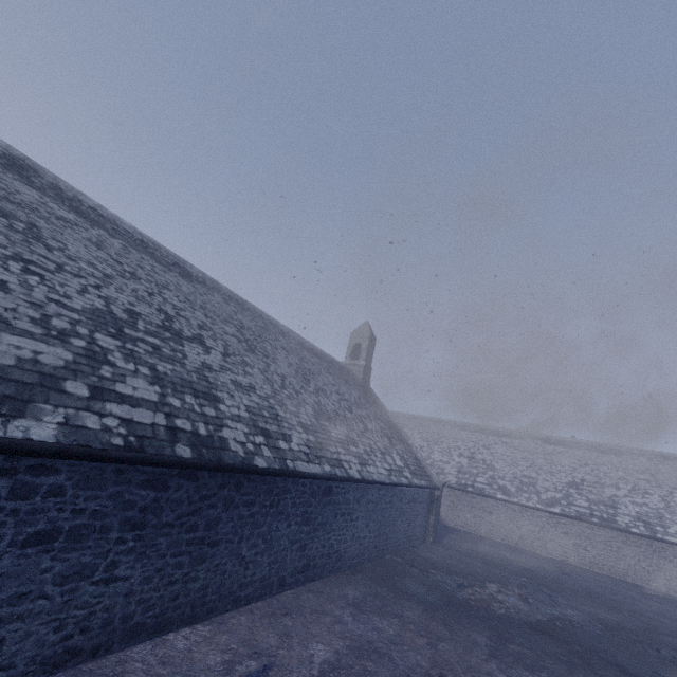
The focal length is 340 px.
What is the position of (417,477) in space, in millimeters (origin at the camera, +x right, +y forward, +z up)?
(4100, 17609, -7236)

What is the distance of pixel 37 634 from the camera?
4.39m

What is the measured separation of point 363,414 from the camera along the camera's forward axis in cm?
1791

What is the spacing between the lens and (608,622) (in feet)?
39.9

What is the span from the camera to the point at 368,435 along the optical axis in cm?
1596

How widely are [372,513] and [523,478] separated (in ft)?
65.5

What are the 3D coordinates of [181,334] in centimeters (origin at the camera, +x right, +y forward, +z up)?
(-416, 896, 10)

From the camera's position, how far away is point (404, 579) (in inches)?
459

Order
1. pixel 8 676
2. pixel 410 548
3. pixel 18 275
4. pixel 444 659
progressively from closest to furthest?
pixel 8 676, pixel 18 275, pixel 444 659, pixel 410 548

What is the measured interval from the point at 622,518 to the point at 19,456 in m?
30.9

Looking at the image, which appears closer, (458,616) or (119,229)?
(458,616)

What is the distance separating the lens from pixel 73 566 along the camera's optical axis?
4.71 meters

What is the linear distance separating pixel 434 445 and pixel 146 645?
29977 mm

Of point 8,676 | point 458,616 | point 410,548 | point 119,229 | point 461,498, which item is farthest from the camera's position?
point 461,498

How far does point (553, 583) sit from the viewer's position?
15992mm

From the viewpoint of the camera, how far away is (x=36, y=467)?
434cm

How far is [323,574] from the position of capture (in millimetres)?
10047

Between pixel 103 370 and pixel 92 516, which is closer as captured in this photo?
pixel 92 516

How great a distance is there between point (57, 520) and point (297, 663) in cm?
468

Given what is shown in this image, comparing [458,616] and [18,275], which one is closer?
[18,275]

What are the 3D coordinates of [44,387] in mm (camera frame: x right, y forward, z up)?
(-4170, 4809, -699)

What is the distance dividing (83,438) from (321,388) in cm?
1080

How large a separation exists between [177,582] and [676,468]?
3473 centimetres
